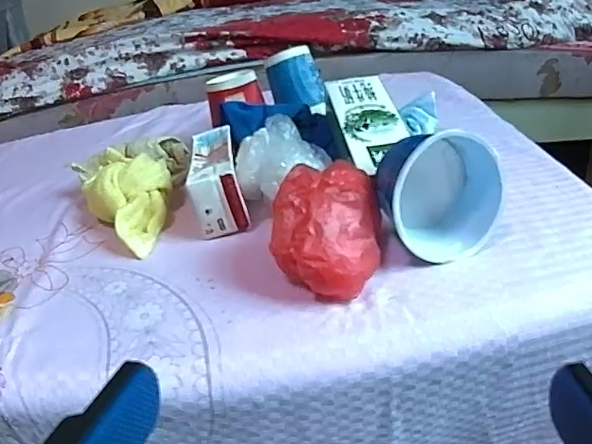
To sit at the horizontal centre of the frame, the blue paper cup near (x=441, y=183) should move left.
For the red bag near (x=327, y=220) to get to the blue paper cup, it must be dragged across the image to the right.
